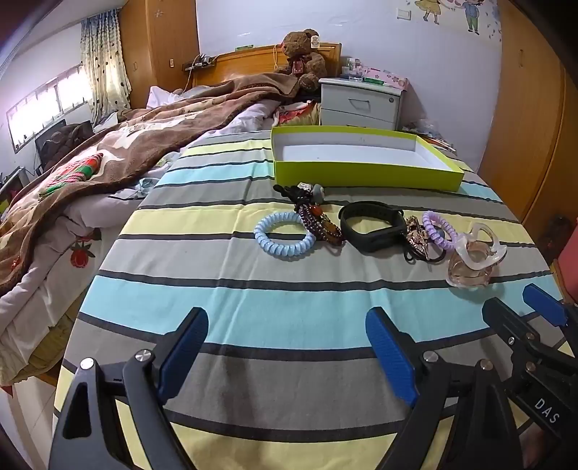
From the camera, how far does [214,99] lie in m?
0.937

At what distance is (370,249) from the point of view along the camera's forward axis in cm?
17.8

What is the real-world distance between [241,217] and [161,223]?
0.306 ft

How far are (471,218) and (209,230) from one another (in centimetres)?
31.4

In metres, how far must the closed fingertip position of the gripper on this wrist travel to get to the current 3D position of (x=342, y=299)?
0.045

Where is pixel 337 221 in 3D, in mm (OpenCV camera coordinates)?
(50, -26, 209)

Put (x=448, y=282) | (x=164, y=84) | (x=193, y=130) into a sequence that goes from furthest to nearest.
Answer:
(x=164, y=84), (x=193, y=130), (x=448, y=282)

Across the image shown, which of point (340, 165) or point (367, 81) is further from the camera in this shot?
point (367, 81)

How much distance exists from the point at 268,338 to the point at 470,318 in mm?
161

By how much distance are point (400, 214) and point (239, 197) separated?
17.0 cm

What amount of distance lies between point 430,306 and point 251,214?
18.1 centimetres

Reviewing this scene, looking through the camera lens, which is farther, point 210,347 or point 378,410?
point 210,347

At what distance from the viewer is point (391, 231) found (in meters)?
0.173

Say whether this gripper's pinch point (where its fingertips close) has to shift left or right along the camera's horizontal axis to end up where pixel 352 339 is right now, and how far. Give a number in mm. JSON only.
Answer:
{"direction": "right", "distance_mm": 43}

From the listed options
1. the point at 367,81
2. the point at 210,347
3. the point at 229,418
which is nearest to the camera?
the point at 229,418

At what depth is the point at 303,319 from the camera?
0.141 m

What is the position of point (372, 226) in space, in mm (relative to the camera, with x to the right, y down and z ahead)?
(84, -21, 203)

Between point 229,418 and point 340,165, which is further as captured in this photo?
point 340,165

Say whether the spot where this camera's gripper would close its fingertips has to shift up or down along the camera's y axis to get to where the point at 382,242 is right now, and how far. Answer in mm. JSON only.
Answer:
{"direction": "up", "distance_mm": 40}

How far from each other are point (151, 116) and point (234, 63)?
847mm

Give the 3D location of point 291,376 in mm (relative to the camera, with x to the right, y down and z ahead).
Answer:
(3, 74, 115)

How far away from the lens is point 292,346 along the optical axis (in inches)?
5.06

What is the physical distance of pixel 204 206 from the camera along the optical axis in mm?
231

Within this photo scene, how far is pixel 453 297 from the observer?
0.469ft

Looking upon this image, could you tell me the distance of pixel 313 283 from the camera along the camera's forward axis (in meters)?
0.161

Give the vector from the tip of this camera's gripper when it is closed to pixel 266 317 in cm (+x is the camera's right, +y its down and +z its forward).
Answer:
(-1.2, 1.1, 1.2)

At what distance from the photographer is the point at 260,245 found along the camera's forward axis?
18.2 centimetres
